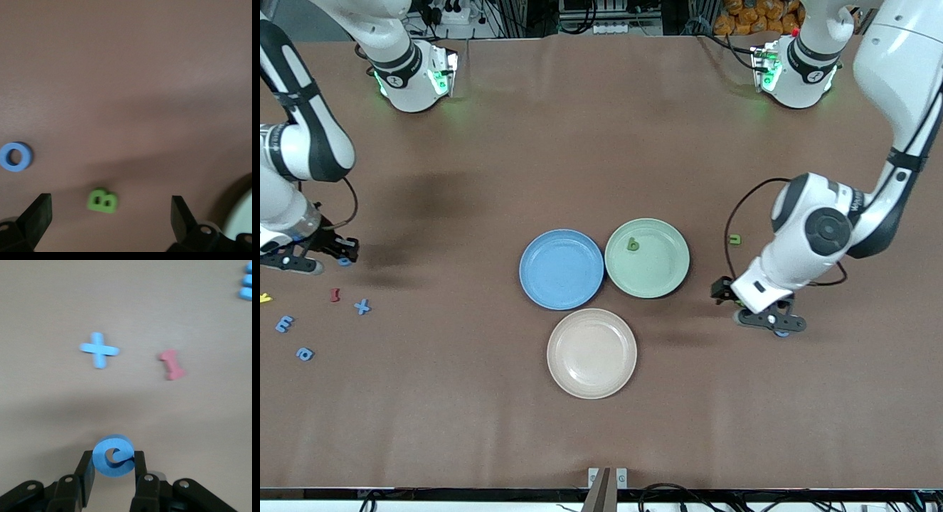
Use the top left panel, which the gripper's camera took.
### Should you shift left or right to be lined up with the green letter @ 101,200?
Left

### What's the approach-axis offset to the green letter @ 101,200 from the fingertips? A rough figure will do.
0.07 metres

